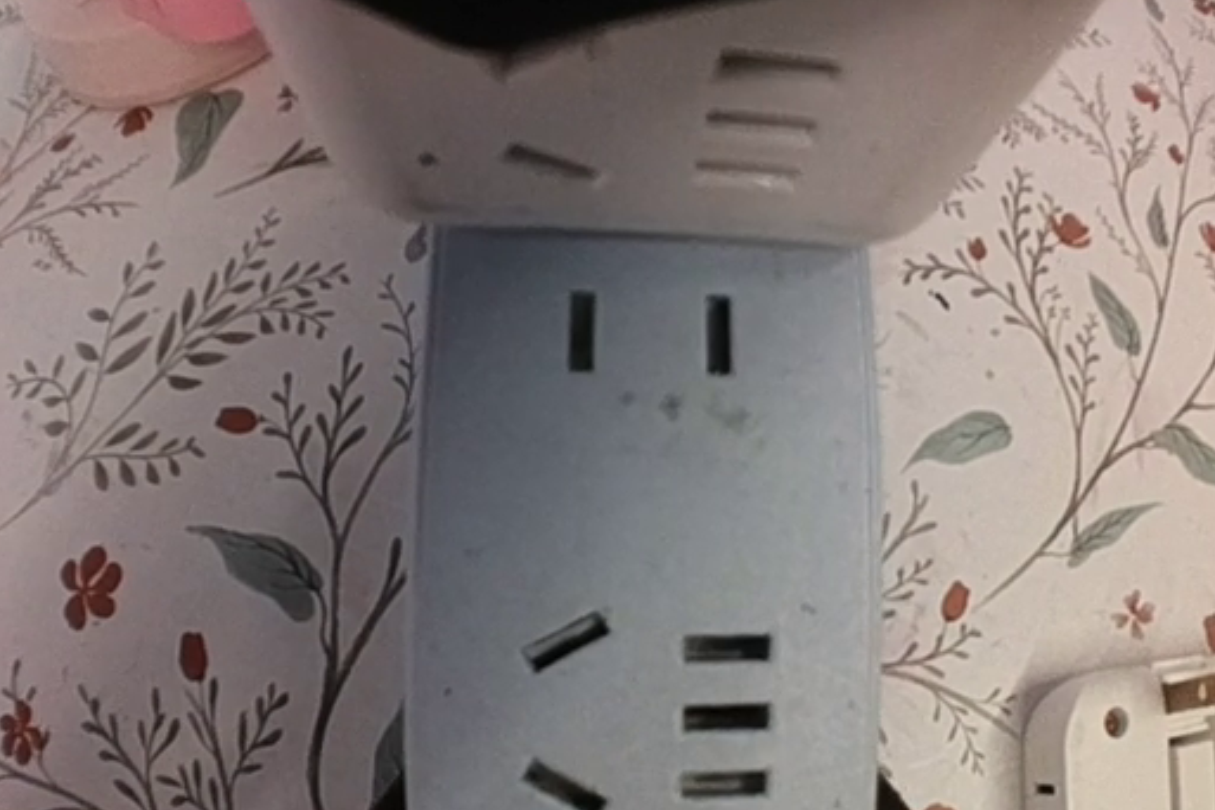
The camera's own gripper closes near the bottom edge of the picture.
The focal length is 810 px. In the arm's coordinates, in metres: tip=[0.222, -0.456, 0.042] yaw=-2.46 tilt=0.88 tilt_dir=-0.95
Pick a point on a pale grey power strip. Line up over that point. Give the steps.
Pale grey power strip: pixel (643, 624)
Spot straight below the gripper: (634, 798)
Gap right in the picture ≈ -0.002 m
Gap up in the picture ≈ 0.018 m
Picture right, in the arm's axes = (cos(yaw), sin(yaw)) = (cos(-2.46), sin(-2.46)) = (-0.777, -0.630)
Picture up, in the arm's axes = (-sin(yaw), cos(yaw)) = (0.630, -0.777)
Move = gap right × picture right + gap up × picture up = -0.002 × (-0.777, -0.630) + 0.018 × (0.630, -0.777) = (0.013, -0.013) m
New position = tip + move = (0.222, -0.456) + (0.013, -0.013) = (0.235, -0.469) m
Length of the move = √(0.013² + (-0.013)²) = 0.018 m
Lined up before the move (within 0.02 m)? 0.018 < 0.02, so yes
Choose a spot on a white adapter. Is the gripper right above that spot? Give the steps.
White adapter: pixel (1156, 778)
Spot straight below the gripper: (634, 798)
Gap right in the picture ≈ 0.100 m
Gap up in the picture ≈ -0.009 m (measured parallel to the ground, though from here the point appears above the landing spot)
Picture right, in the arm's axes = (cos(yaw), sin(yaw)) = (cos(-2.46), sin(-2.46)) = (-0.777, -0.630)
Picture up, in the arm's axes = (-sin(yaw), cos(yaw)) = (0.630, -0.777)
Move = gap right × picture right + gap up × picture up = 0.100 × (-0.777, -0.630) + (-0.009) × (0.630, -0.777) = (-0.083, -0.056) m
New position = tip + move = (0.222, -0.456) + (-0.083, -0.056) = (0.139, -0.512) m
Length of the move = √((-0.083)² + (-0.056)²) = 0.100 m
Lined up (within 0.02 m)? 0.100 ≥ 0.02, so no
